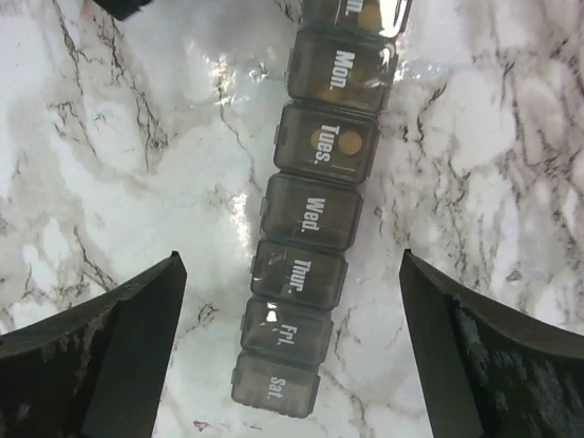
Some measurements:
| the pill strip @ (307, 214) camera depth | 17.0 cm |
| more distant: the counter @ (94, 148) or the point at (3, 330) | The point at (3, 330) |
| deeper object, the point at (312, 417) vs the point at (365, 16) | The point at (312, 417) |
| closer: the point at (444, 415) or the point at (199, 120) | The point at (444, 415) |
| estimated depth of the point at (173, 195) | 20.3 cm |
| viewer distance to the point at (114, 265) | 21.7 cm |
